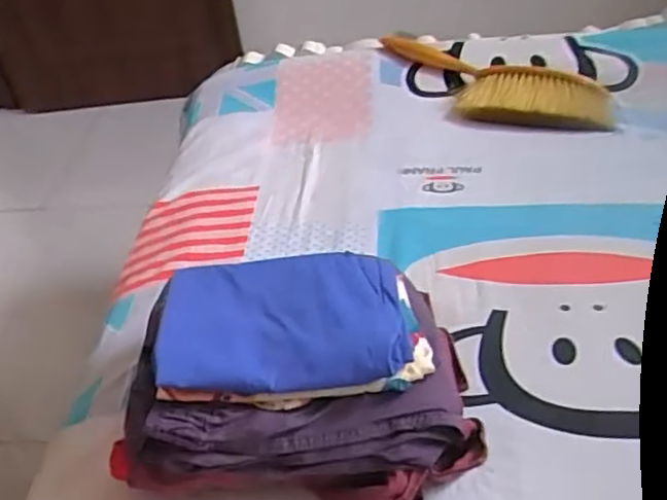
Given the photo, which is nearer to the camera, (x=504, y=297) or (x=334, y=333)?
(x=334, y=333)

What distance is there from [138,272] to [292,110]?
1.318 ft

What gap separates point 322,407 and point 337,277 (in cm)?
12.1

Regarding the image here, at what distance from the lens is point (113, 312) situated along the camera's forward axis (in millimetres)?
863

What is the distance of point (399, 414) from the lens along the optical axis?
57.4cm

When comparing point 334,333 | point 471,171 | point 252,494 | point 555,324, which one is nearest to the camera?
point 334,333

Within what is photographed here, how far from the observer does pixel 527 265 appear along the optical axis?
0.830 meters

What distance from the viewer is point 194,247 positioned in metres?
0.923

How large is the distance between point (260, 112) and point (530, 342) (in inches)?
23.85

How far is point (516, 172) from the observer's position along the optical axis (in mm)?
983

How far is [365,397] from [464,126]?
1.996 feet

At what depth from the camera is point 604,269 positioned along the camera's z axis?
0.808 m

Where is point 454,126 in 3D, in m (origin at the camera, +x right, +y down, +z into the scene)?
(0.188, -0.193, 1.078)

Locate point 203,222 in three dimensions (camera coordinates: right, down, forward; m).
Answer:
(-0.180, -0.038, 0.955)

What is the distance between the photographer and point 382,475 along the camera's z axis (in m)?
0.570

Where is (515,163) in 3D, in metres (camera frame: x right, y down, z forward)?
(0.261, -0.125, 0.994)

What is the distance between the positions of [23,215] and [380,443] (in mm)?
1841

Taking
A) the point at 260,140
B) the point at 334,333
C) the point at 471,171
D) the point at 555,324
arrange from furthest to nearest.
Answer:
the point at 260,140, the point at 471,171, the point at 555,324, the point at 334,333

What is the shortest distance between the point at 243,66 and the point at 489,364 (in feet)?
2.518

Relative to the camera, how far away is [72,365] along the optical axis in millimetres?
1533

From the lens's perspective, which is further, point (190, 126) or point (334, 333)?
point (190, 126)

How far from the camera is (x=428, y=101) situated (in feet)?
3.698

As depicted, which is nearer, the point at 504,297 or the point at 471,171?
the point at 504,297
